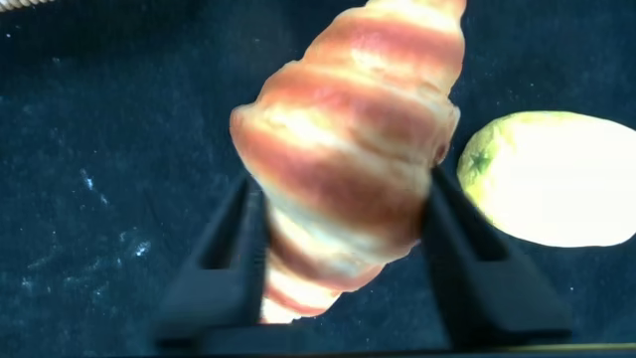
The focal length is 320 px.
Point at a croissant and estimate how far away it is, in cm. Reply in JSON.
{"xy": [348, 169], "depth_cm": 8.6}
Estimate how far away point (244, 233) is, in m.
0.08
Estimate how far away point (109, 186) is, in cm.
13.8
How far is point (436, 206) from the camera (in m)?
0.09
